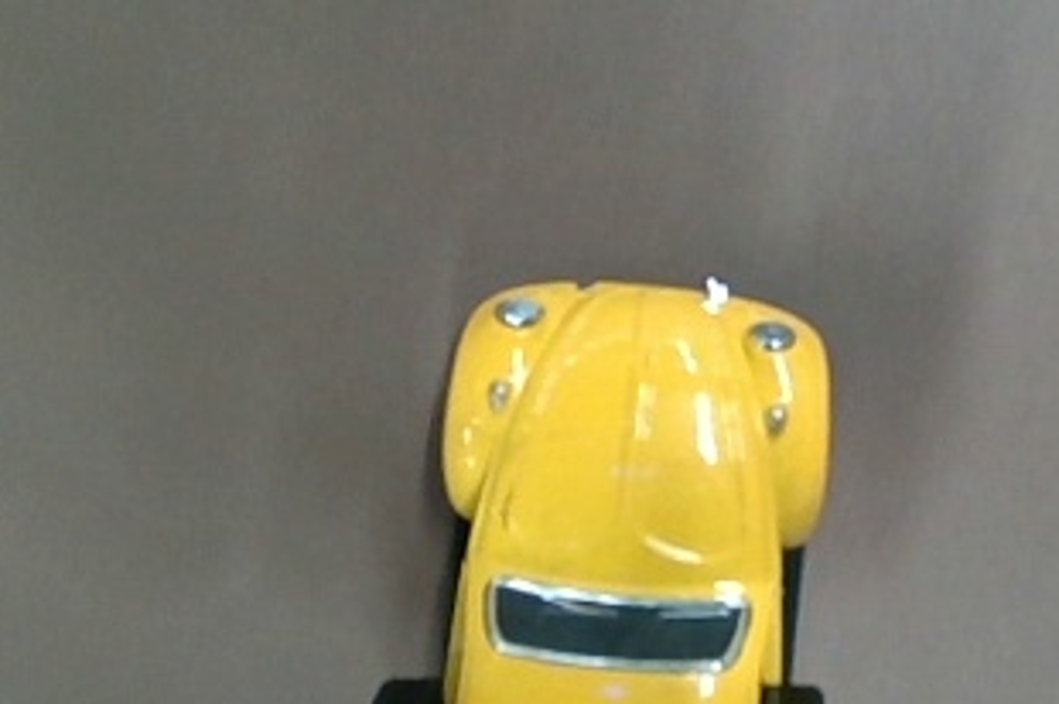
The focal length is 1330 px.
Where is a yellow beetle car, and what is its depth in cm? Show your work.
Pixel: (637, 428)
Edges: (450, 678), (760, 695)
Size in the image = sqrt((760 - 450)^2 + (695 - 678)^2) = 310 px
Real size: about 3.5 cm
Distance = focal length * real size / size in the image = 1330 * 3.5 / 310 = 15.0 cm
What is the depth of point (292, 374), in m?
0.18
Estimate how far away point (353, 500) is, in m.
0.18
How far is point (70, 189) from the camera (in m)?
0.17
